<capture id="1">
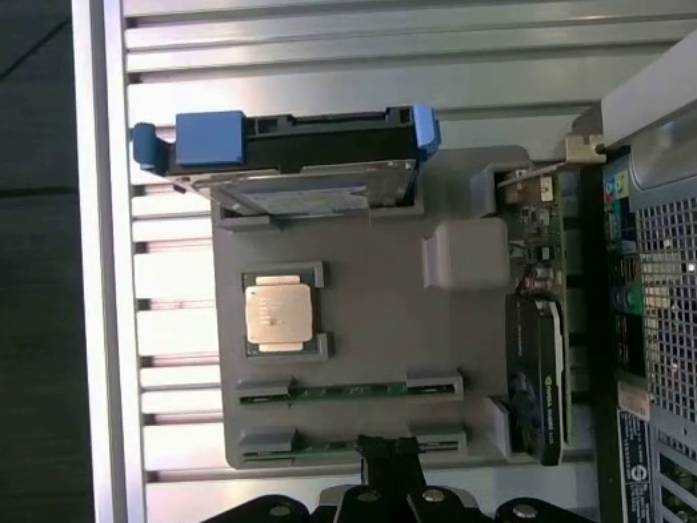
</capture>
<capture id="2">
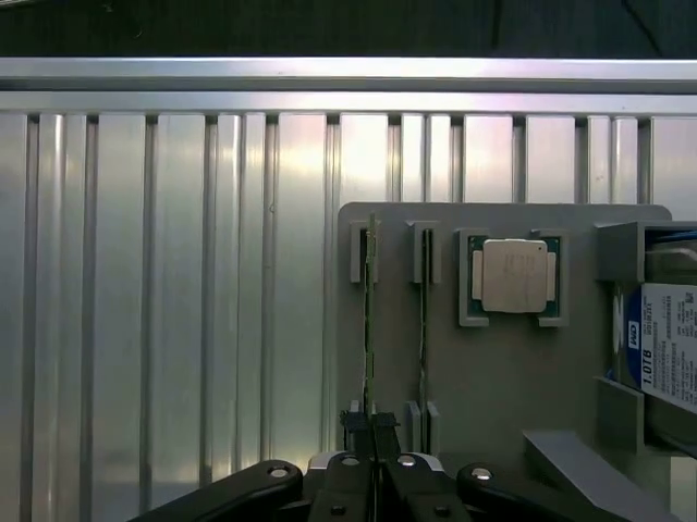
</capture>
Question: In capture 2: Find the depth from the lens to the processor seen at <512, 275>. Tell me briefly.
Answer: I'd say 251 mm.

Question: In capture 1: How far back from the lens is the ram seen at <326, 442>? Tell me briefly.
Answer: It's roughly 351 mm from the lens.

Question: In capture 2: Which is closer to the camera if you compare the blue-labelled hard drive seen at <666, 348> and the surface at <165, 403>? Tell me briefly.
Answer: Pretty sure it's the blue-labelled hard drive seen at <666, 348>.

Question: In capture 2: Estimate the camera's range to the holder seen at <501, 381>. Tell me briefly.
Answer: Looks like 263 mm.

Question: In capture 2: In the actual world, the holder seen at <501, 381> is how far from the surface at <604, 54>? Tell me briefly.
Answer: Around 1224 mm, point to point.

